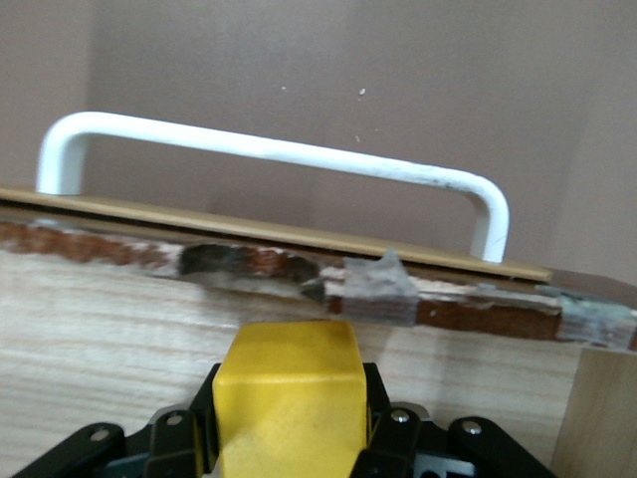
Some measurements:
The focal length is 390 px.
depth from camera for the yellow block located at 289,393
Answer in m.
0.122 m
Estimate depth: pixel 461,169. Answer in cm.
28.4 cm
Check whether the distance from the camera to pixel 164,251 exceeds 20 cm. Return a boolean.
false
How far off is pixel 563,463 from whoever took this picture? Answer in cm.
18.3 cm
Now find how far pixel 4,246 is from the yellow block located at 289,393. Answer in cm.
8.8 cm
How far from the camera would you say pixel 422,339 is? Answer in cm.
17.5 cm
